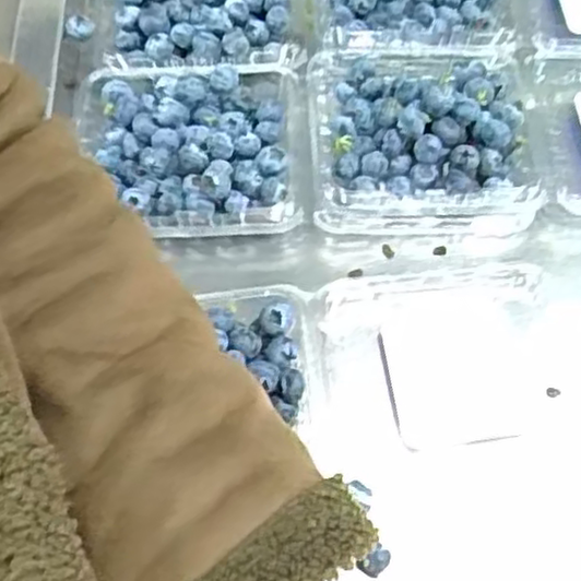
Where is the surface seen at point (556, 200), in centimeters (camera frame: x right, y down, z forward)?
(14.8, -5.0, 42.5)

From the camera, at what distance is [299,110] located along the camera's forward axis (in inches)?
19.45

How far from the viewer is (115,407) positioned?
25.0 cm

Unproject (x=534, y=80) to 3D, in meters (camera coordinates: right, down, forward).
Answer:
(0.151, -0.130, 0.478)

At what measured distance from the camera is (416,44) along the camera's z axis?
1.559ft

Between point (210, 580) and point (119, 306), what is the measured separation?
97 mm

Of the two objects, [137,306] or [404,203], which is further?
[404,203]

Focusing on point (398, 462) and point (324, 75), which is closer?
point (398, 462)

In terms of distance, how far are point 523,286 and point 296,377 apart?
0.14 metres

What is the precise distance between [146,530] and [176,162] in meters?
0.24

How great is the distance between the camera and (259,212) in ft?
1.37

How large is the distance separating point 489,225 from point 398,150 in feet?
0.22

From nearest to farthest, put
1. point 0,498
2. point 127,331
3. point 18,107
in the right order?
point 0,498
point 127,331
point 18,107

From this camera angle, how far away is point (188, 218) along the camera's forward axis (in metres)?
0.42

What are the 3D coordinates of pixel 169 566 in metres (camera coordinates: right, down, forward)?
(-0.036, 0.081, 0.228)

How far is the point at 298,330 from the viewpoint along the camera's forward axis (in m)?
0.39

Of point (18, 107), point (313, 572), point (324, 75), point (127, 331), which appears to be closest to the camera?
point (313, 572)

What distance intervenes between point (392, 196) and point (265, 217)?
7.0cm

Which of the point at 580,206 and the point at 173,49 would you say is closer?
the point at 580,206

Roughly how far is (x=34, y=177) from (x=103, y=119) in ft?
0.62

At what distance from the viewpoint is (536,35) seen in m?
0.47

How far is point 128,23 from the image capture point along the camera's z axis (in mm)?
487

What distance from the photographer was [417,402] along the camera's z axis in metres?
0.41
